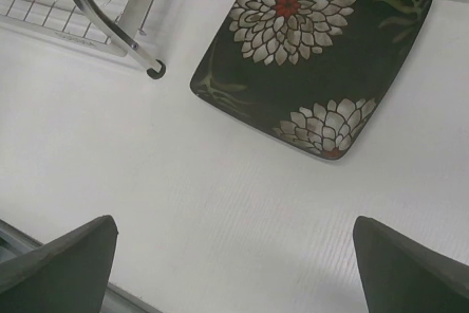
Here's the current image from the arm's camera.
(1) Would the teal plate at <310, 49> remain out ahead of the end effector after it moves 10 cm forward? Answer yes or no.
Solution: yes
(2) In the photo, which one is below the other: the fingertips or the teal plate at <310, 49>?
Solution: the fingertips
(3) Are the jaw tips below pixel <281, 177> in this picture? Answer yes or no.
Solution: yes
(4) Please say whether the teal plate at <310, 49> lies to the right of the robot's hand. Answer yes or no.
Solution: yes
